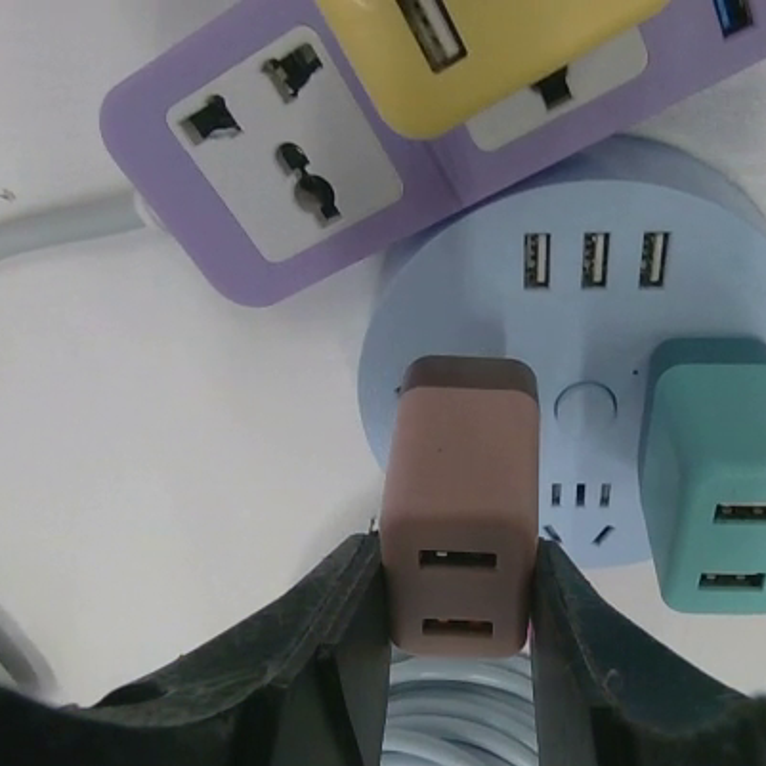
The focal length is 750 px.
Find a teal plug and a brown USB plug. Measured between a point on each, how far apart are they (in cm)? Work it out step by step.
Teal plug: pixel (730, 463), depth ≈ 13.6 cm
Brown USB plug: pixel (459, 516), depth ≈ 12.0 cm
Difference across the image ≈ 5.0 cm
Depth difference = 13.6 − 12.0 = 1.6 cm
Distance = √(difference across the image² + depth difference²) = √(5.0² + 1.6²) = 5.2 cm
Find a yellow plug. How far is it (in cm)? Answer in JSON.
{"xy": [436, 62], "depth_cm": 9.2}
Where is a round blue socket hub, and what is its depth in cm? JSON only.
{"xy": [627, 249], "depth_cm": 15.6}
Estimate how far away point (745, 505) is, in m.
0.14
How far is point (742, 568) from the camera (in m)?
0.15
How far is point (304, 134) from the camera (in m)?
0.14
